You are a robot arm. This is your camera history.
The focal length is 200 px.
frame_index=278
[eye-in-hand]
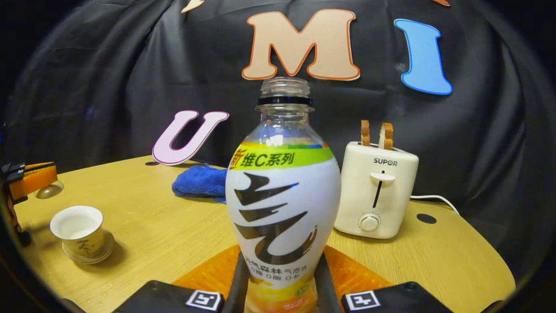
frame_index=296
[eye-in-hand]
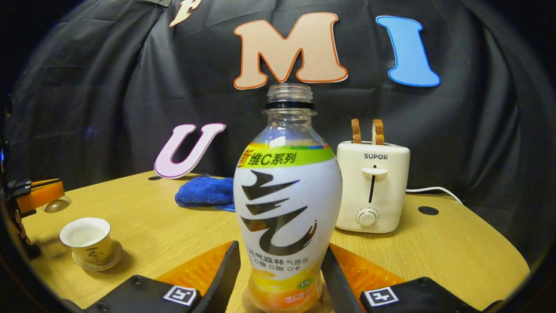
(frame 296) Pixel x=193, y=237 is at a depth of 28.3 cm.
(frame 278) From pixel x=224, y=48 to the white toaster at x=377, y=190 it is 75.1 cm.
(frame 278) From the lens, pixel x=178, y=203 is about 37.6 cm away.
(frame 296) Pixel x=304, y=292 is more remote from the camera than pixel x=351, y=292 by 4.0 cm.
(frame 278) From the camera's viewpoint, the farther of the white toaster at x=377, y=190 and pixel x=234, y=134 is pixel x=234, y=134.
